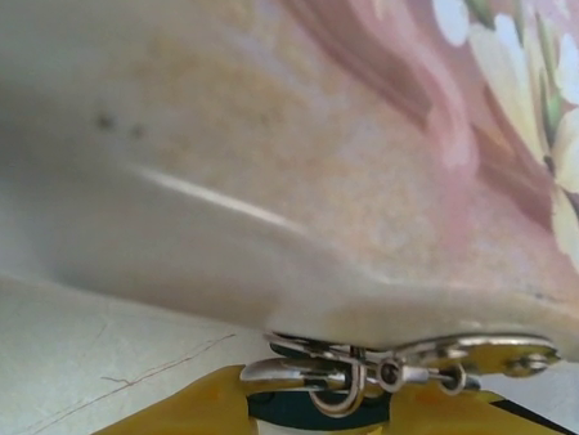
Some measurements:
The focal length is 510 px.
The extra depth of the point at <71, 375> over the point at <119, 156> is 9.6 cm.
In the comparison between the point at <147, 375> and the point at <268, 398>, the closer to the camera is the point at <268, 398>.
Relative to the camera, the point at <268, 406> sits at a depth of 8.0 cm.
